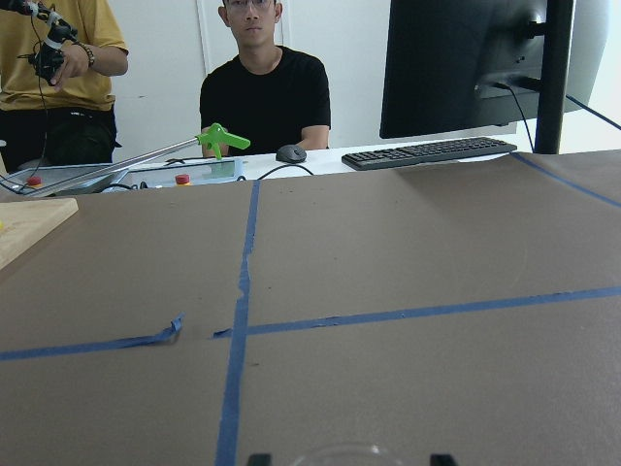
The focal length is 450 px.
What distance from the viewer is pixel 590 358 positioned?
26.2 centimetres

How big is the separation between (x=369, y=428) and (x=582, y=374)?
127 millimetres

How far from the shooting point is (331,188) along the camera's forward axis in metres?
0.616

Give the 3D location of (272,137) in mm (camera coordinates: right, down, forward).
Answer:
(-133, -316, 1505)

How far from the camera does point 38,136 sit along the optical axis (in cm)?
158.5

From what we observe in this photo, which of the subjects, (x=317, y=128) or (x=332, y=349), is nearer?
(x=332, y=349)

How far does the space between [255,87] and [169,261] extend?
116.5 cm

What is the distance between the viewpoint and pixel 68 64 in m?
1.328

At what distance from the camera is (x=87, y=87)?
1.626m

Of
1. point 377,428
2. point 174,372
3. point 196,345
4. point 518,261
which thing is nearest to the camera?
point 377,428

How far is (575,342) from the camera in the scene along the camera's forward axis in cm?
27.7

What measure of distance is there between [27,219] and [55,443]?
0.365 metres

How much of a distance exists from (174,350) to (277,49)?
1374 mm

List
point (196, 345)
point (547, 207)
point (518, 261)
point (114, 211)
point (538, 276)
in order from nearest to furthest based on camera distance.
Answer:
point (196, 345) < point (538, 276) < point (518, 261) < point (547, 207) < point (114, 211)

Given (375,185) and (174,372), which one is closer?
(174,372)

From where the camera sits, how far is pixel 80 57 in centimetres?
135.8

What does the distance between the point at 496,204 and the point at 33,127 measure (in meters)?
1.630

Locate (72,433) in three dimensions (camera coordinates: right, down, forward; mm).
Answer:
(-124, 105, 232)

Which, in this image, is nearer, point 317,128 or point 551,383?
point 551,383

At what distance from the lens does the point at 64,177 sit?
3.599 ft

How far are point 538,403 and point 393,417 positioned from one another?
76mm

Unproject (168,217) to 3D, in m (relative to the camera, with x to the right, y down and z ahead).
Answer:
(-0.173, -0.016, 0.543)

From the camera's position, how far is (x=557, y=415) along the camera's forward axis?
0.737 ft
